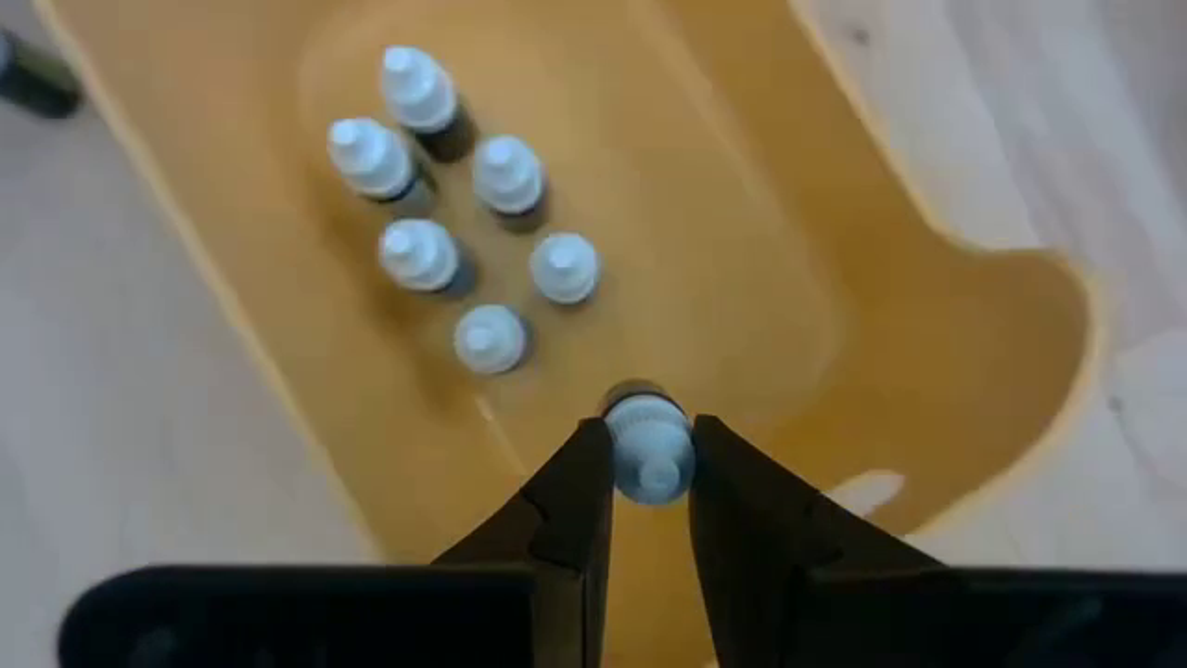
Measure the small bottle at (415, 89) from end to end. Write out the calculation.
Physical size: about 3.8 cm
Endpoints: (385, 57), (470, 147)
Size in pixels = sqrt((470 - 385)^2 + (147 - 57)^2) = 124 px
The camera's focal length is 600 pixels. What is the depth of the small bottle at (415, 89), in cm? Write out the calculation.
Depth = focal length * physical size / size in pixels = 600 * 3.8 / 124 = 18.4 cm
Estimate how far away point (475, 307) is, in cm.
19.6
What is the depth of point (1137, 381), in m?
0.21
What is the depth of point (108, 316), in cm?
19.1
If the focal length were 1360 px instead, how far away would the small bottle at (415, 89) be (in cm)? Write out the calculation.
Depth = focal length * physical size / size in pixels = 1360 * 3.8 / 124 = 41.7 cm
